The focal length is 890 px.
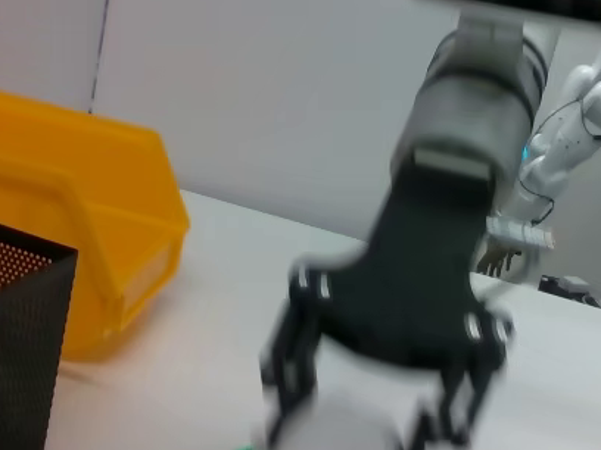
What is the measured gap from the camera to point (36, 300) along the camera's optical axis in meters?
0.397

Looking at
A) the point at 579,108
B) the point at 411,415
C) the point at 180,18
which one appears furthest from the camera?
the point at 579,108

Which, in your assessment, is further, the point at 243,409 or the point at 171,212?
the point at 171,212

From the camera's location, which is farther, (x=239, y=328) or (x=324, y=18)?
(x=324, y=18)

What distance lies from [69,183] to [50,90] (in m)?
0.397

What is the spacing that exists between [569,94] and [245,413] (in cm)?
189.7

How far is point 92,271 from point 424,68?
1.545ft

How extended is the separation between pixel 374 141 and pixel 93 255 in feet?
1.477

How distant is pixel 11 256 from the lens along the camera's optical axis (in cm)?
43.3

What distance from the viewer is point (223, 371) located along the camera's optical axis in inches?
22.66

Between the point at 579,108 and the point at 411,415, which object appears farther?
the point at 579,108

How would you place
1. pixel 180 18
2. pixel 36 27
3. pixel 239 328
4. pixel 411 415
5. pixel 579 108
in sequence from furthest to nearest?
pixel 579 108
pixel 180 18
pixel 36 27
pixel 239 328
pixel 411 415

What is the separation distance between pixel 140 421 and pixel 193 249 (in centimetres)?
28.3

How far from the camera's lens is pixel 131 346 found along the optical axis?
0.583 metres

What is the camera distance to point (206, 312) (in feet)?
2.153

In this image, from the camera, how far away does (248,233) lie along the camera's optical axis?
842 millimetres

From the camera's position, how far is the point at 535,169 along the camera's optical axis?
208.8cm

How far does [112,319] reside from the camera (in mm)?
527

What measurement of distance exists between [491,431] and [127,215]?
28.4 cm

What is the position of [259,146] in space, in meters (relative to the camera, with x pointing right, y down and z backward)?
(-0.042, -0.081, -0.923)

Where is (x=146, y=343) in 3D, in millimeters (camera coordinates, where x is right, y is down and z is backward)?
(-100, 77, -592)

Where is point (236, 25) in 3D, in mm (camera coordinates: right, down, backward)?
(-64, -200, -893)

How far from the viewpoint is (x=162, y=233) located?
2.041ft
